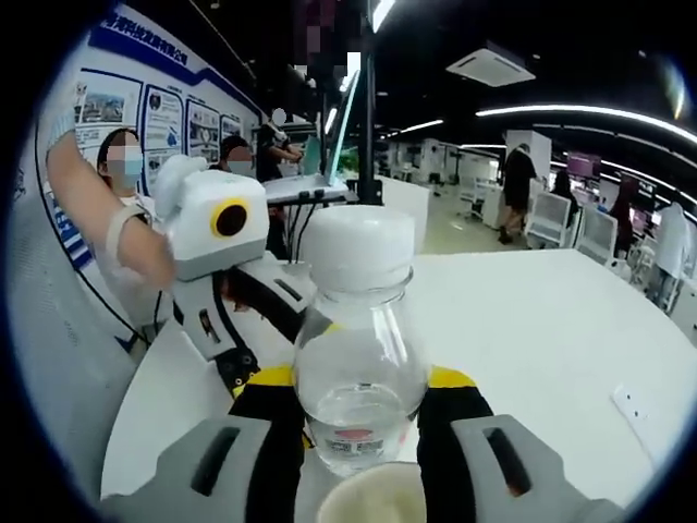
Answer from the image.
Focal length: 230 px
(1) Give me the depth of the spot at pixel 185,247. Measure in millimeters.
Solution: Looks like 110 millimeters.
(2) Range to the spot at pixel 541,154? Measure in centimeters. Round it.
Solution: 339 centimeters.
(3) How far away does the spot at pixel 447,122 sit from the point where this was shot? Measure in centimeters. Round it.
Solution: It's 432 centimeters away.
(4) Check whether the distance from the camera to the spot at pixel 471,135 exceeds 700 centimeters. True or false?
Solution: False.
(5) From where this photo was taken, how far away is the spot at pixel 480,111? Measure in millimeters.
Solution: That's 3680 millimeters.
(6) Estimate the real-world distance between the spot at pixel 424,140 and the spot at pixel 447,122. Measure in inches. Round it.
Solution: It's about 29 inches.
